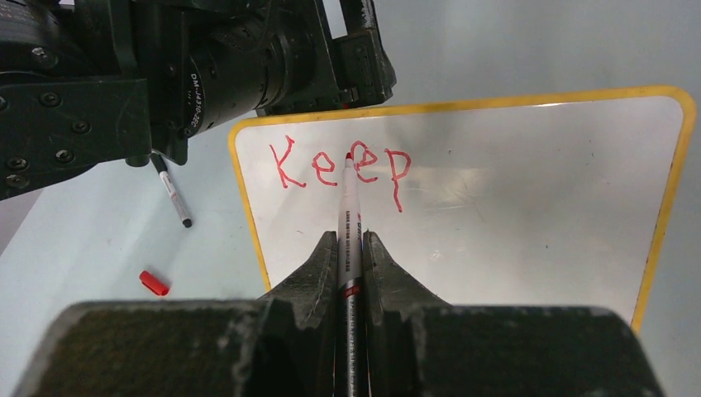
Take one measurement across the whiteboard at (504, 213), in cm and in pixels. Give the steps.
Physical size ≈ 29.6 cm
Opposite edges: (251, 232), (671, 201)
Size in pixels = √((671 − 251)² + (232 − 201)²) = 421 px
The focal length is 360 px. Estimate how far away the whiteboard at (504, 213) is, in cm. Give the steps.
Depth = focal length × physical size / size in pixels = 360 × 29.6 / 421 = 25.3 cm
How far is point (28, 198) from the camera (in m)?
0.54
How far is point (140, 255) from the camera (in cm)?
44.7
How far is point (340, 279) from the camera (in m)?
0.11
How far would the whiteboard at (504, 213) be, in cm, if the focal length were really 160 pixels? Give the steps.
Depth = focal length × physical size / size in pixels = 160 × 29.6 / 421 = 11.2 cm
